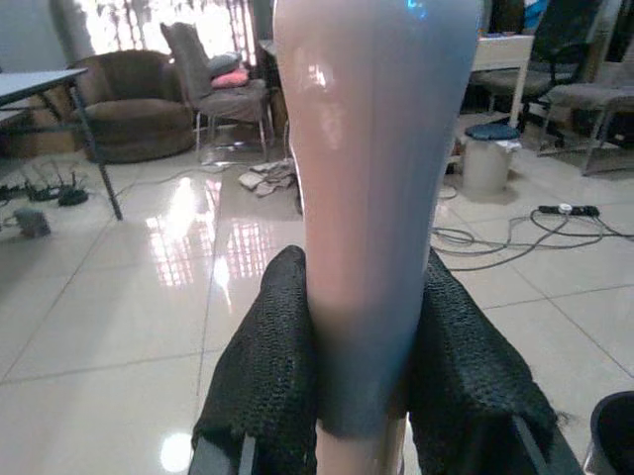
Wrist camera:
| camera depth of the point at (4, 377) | 40.3 inches. |
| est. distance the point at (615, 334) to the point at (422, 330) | 49.3 inches. |
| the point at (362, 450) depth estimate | 3.3 inches. |
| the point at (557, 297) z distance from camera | 46.9 inches. |
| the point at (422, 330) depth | 2.9 inches. |
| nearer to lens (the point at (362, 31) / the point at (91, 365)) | The point at (362, 31). |
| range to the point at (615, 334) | 41.4 inches. |
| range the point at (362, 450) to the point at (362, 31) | 3.2 inches. |
